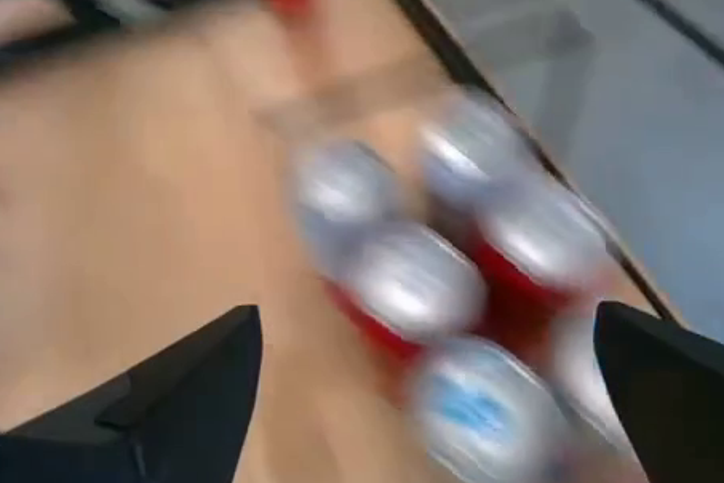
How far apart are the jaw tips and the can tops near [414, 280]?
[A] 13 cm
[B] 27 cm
[A] 13 cm
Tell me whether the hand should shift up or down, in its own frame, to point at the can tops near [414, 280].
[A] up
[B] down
[B] down
